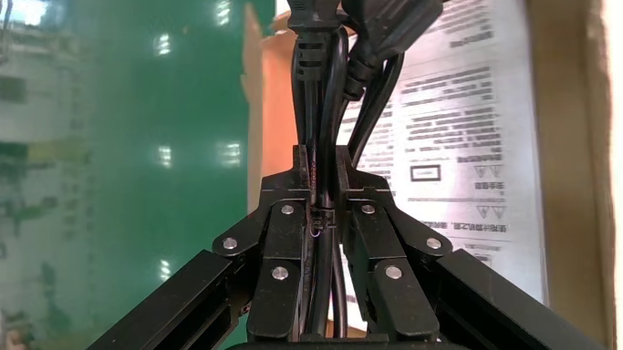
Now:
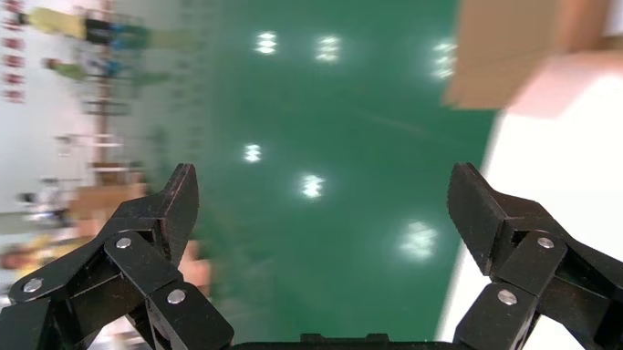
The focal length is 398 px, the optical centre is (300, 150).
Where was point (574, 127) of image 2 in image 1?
out of view
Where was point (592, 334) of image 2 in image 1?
on the gripper
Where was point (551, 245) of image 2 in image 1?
on the gripper
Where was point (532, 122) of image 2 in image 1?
out of view
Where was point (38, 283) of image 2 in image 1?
on the gripper
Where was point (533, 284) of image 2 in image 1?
on the gripper
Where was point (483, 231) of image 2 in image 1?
on the gripper
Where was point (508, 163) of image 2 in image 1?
out of view
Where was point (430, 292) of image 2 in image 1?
out of view
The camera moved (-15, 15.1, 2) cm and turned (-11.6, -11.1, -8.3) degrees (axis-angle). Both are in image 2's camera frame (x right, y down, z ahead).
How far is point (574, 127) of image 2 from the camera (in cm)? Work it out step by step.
Same point in image 1: out of view, so can't triangulate
Depth by eye ≈ 30.7 cm
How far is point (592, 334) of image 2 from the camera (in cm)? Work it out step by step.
Same point in image 1: it moves with the camera, so can't triangulate
Depth by eye ≈ 9.8 cm
